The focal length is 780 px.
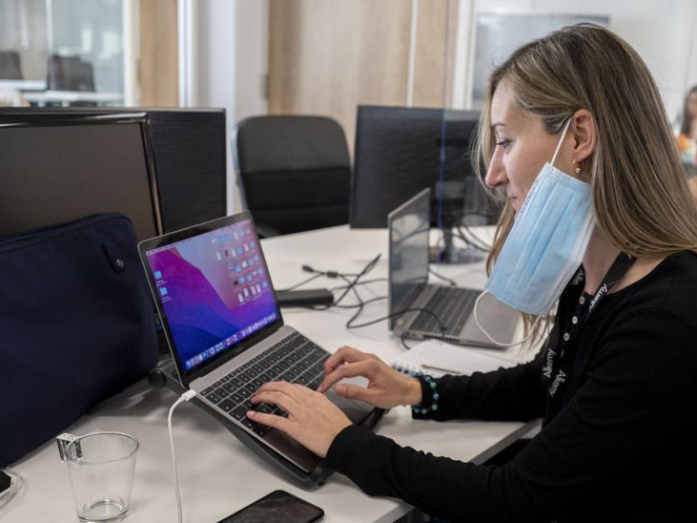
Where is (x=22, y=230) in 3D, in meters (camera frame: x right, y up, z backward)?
(-0.47, 0.05, -1.20)

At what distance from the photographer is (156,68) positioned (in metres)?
4.18

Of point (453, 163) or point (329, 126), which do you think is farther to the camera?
point (329, 126)

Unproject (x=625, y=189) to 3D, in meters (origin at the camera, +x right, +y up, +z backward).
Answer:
(0.36, 0.09, -0.99)

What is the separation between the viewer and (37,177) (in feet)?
4.00

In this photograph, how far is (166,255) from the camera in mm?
1097

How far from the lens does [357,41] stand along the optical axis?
4139 millimetres

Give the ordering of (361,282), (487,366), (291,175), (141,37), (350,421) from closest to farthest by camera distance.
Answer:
(350,421), (487,366), (361,282), (291,175), (141,37)

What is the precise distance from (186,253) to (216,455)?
0.94ft

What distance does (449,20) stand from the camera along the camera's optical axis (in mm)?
4017

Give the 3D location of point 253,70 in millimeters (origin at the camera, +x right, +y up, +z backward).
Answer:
(-516, 1049, -4345)

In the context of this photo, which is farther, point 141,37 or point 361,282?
point 141,37

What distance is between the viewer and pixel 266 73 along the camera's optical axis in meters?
4.45

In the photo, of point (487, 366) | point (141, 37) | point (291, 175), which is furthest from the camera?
point (141, 37)

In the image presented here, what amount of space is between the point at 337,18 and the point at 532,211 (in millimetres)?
3357

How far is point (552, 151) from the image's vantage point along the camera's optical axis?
3.42 ft

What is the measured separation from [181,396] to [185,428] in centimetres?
11

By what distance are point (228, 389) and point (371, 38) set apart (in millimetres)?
3270

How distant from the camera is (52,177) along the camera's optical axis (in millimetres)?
1239

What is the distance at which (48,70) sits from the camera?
3733 millimetres

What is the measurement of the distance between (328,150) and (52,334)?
1921mm

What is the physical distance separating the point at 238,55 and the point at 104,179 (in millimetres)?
3074

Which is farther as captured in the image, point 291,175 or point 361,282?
point 291,175
